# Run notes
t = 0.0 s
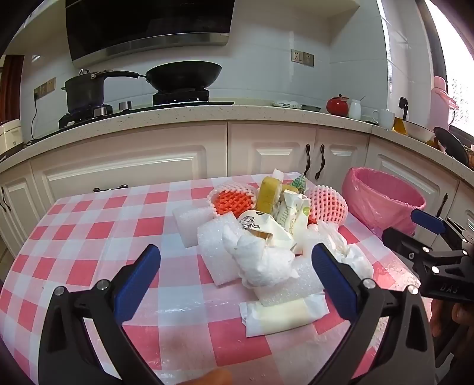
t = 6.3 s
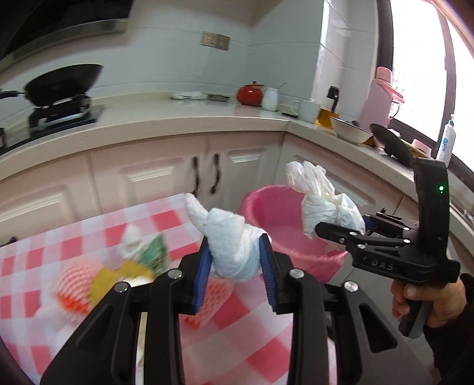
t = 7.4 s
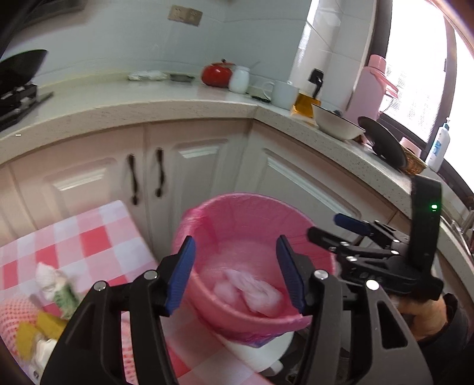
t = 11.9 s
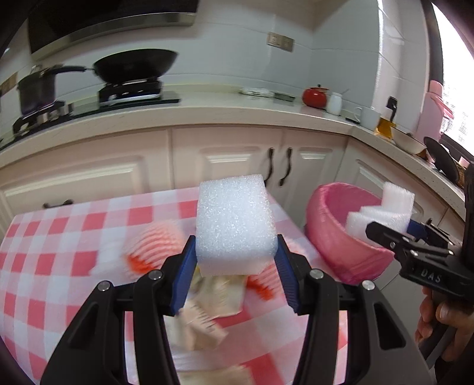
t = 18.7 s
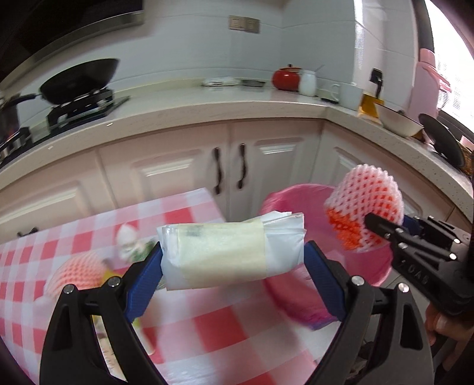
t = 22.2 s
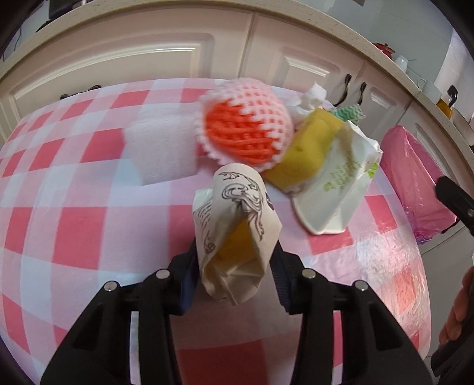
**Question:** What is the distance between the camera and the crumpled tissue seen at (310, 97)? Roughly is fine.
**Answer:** 19 cm.

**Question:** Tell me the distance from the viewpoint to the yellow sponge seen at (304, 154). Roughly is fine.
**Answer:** 12 cm.

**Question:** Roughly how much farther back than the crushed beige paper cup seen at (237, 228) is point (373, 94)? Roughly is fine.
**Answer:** 28 cm.

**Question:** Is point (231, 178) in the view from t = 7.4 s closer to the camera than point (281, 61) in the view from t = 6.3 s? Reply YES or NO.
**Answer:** YES.

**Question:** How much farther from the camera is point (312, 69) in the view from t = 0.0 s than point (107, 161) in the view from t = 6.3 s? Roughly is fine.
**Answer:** 61 cm.

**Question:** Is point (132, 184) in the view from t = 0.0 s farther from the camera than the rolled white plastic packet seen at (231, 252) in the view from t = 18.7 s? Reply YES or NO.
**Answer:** YES.

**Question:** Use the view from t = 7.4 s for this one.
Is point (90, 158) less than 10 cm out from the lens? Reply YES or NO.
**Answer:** NO.

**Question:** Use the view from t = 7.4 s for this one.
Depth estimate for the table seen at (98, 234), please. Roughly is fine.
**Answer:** 25 cm.

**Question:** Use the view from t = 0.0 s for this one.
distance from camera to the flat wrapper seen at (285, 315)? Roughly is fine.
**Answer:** 15 cm.

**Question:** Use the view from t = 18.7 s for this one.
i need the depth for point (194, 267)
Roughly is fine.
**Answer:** 10 cm.

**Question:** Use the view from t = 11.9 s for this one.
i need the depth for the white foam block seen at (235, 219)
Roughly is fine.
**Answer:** 12 cm.

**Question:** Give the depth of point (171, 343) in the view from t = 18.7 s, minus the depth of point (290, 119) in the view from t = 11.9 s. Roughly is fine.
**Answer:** -25 cm.

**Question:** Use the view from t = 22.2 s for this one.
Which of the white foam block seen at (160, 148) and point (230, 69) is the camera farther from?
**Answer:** Point (230, 69).

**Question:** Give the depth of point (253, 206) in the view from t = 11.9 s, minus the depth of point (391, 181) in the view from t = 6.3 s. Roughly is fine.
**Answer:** -20 cm.

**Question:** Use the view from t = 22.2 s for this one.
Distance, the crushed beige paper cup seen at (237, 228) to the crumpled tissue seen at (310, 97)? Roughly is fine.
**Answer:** 20 cm.

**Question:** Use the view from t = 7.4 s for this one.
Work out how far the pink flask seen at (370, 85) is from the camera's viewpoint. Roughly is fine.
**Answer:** 46 cm.

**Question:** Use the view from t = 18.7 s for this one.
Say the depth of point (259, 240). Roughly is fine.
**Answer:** 10 cm.

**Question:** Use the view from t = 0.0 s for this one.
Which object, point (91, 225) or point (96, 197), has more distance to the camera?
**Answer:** Point (96, 197).

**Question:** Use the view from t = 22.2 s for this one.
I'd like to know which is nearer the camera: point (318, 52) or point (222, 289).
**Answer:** Point (222, 289).

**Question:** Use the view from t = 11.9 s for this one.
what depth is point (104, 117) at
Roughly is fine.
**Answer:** 26 cm.

